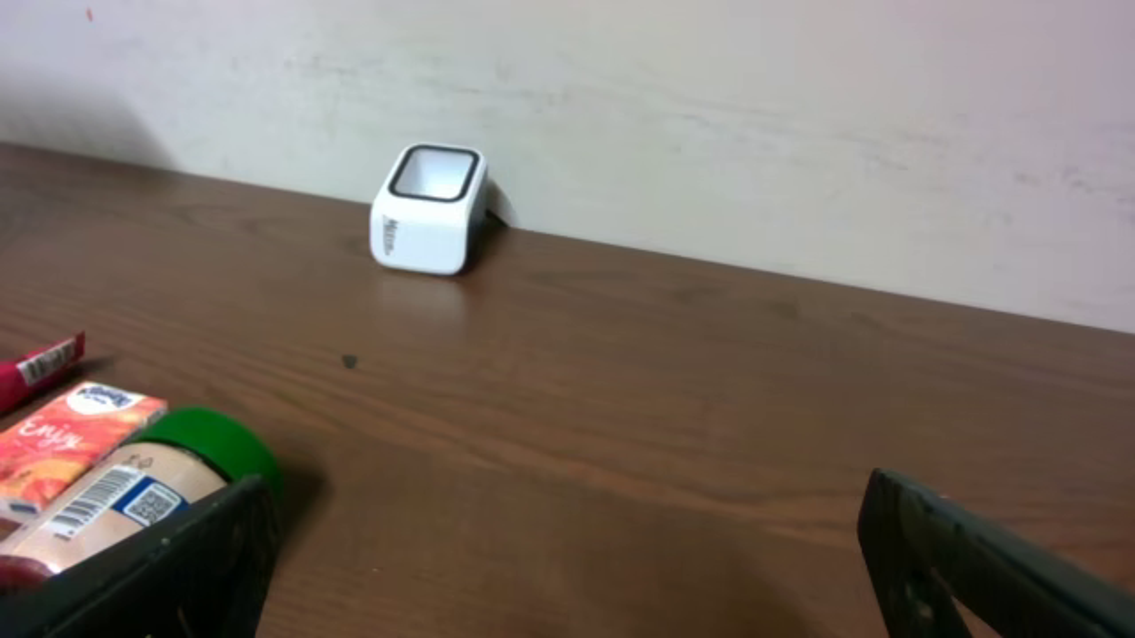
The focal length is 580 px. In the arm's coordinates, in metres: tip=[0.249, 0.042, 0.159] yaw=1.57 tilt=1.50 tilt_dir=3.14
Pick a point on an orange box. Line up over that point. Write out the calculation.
Orange box: at (77, 427)
Going straight down, the gripper lands: below the picture
Error right in the picture ~ -0.238 m
Error up in the picture ~ 0.156 m
Picture right, in the arm's axes = (cos(yaw), sin(yaw)) = (cos(1.57), sin(1.57)) = (0.001, 1.000)
Picture up, in the arm's axes = (-sin(yaw), cos(yaw)) = (-1.000, 0.001)
Move = error right * picture right + error up * picture up = -0.238 * (0.001, 1.000) + 0.156 * (-1.000, 0.001) = (-0.156, -0.238) m
Goal = tip + move = (0.249, 0.042) + (-0.156, -0.238) = (0.093, -0.196) m
Distance to move = sqrt((-0.156)**2 + (-0.238)**2) = 0.285 m
Lined up before the move (within 0.02 m)? 0.285 >= 0.02, so no
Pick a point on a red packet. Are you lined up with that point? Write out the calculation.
Red packet: at (29, 373)
Going straight down, the gripper lands: below the picture
Error right in the picture ~ -0.304 m
Error up in the picture ~ 0.205 m
Picture right, in the arm's axes = (cos(yaw), sin(yaw)) = (cos(1.57), sin(1.57)) = (0.001, 1.000)
Picture up, in the arm's axes = (-sin(yaw), cos(yaw)) = (-1.000, 0.001)
Move = error right * picture right + error up * picture up = -0.304 * (0.001, 1.000) + 0.205 * (-1.000, 0.001) = (-0.205, -0.304) m
Goal = tip + move = (0.249, 0.042) + (-0.205, -0.304) = (0.044, -0.262) m
Distance to move = sqrt((-0.205)**2 + (-0.304)**2) = 0.367 m
Lined up (within 0.02 m)? 0.367 >= 0.02, so no
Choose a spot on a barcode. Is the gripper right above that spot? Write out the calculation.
Barcode: at (116, 481)
Going straight down, the gripper lands: below the picture
Error right in the picture ~ -0.163 m
Error up in the picture ~ 0.090 m
Picture right, in the arm's axes = (cos(yaw), sin(yaw)) = (cos(1.57), sin(1.57)) = (0.001, 1.000)
Picture up, in the arm's axes = (-sin(yaw), cos(yaw)) = (-1.000, 0.001)
Move = error right * picture right + error up * picture up = -0.163 * (0.001, 1.000) + 0.090 * (-1.000, 0.001) = (-0.090, -0.163) m
Goal = tip + move = (0.249, 0.042) + (-0.090, -0.163) = (0.159, -0.121) m
Distance to move = sqrt((-0.090)**2 + (-0.163)**2) = 0.186 m
Lined up (within 0.02 m)? 0.186 >= 0.02, so no
